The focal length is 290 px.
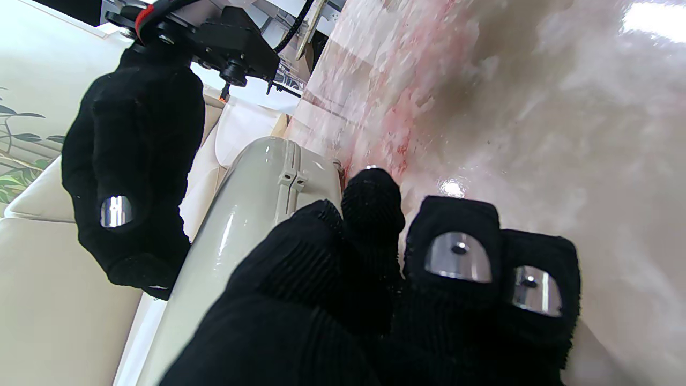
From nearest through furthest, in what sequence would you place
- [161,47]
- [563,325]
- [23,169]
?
[563,325]
[161,47]
[23,169]

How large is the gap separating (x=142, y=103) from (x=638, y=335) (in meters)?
0.235

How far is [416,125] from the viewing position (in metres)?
0.222

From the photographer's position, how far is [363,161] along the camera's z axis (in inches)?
11.22

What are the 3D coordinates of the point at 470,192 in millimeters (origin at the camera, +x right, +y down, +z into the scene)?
(65, -3, 152)

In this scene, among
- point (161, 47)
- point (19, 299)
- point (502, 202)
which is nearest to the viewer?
point (502, 202)

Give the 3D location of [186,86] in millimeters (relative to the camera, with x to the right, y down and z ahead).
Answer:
(-105, -73, 192)

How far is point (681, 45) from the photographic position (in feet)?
0.306

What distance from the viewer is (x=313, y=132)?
0.511m

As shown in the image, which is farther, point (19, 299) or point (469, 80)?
point (19, 299)

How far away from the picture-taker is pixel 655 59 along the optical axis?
0.099 m

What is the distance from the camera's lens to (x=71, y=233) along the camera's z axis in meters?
0.489

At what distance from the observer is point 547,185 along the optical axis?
0.119 m

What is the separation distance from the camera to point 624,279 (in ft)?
0.288

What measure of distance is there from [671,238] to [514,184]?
0.184 feet

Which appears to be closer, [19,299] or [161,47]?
[161,47]

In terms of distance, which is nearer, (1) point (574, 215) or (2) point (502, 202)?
(1) point (574, 215)

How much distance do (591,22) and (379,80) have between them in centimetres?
21.4

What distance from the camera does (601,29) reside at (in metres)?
0.120

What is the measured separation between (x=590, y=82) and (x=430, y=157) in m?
0.091

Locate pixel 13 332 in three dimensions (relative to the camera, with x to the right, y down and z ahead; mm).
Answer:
(-430, 174, 368)

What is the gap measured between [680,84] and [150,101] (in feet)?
0.777

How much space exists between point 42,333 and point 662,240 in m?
0.608
